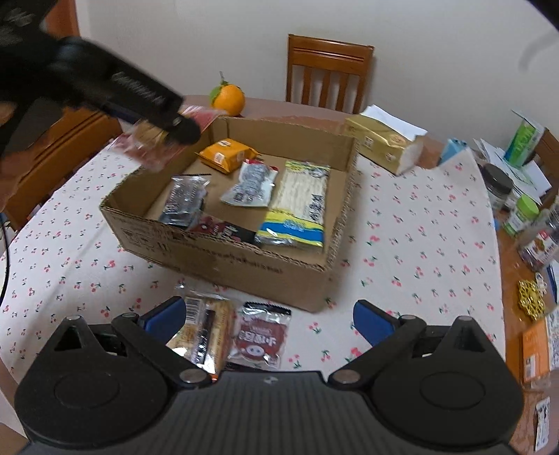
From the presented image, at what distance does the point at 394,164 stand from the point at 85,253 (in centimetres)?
49.8

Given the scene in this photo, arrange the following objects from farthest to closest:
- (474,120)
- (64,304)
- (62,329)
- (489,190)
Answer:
(474,120) → (489,190) → (64,304) → (62,329)

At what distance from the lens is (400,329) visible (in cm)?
7.8

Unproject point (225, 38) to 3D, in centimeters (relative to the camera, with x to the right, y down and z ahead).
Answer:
(-23.1, -102.3, 101.3)

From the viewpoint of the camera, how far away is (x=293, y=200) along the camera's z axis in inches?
12.24

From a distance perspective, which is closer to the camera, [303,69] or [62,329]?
[62,329]

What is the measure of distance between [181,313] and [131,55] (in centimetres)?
184.5

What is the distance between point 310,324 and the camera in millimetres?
245

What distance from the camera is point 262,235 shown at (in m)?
0.270

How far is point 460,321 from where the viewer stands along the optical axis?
74 mm

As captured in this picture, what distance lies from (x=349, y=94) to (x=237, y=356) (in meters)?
1.188

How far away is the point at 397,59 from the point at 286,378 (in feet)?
4.199

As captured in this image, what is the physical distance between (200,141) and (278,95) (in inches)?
39.64

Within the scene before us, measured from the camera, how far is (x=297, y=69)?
100.9 centimetres

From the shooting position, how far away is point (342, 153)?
1.209 ft

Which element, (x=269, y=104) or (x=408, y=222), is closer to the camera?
(x=408, y=222)

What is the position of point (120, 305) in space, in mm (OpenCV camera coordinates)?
(-168, 73, 250)

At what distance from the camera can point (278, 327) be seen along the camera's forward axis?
0.239 meters

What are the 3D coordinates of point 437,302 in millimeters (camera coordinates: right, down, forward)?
(196, 74, 253)

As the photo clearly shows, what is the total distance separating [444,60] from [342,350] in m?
1.252

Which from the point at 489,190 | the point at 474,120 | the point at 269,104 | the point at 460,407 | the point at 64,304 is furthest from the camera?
the point at 474,120

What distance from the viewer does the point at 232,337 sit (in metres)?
0.229

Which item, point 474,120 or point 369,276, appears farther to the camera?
point 474,120
